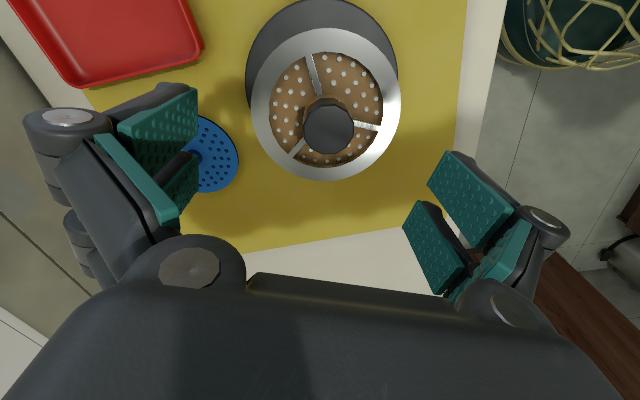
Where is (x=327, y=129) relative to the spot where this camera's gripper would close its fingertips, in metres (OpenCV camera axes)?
(0.006, -0.029, 0.033)

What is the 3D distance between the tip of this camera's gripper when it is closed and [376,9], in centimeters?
17.9

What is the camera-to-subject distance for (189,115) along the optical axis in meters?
0.101

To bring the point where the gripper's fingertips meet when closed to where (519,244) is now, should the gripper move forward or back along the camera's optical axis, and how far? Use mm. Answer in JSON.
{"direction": "back", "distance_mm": 59}

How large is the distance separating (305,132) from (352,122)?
30 millimetres

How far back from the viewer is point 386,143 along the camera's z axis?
0.651ft

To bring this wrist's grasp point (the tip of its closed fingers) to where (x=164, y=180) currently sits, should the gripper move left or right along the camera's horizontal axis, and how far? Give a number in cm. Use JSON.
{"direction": "left", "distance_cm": 5.8}

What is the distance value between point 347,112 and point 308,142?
30 millimetres

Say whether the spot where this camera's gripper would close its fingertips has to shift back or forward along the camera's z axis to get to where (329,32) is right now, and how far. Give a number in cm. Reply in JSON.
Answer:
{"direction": "forward", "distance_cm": 2.8}

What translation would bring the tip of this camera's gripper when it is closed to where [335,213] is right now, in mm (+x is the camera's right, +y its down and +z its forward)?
(21, 33, 215)

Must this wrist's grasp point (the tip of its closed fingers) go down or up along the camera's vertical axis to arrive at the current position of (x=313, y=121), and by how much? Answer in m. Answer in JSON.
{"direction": "up", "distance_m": 0.033}

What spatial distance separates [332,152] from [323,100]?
0.032m

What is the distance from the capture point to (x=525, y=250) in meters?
0.068

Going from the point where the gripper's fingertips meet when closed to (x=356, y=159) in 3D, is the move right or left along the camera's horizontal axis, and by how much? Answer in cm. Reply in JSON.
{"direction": "right", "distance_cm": 3.0}

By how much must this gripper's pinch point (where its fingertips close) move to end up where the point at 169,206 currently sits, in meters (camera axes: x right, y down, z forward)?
(-0.027, 0.016, -0.080)

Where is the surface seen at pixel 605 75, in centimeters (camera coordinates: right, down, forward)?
(116.3, -50.7, 105.9)

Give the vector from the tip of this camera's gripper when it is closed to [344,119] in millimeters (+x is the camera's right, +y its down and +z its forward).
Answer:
(16, -34, 29)

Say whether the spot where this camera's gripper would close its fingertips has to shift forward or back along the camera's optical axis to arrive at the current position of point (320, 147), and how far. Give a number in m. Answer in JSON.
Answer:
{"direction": "forward", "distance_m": 0.039}

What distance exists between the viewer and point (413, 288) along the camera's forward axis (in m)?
0.454

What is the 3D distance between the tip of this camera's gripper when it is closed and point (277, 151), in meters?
0.081
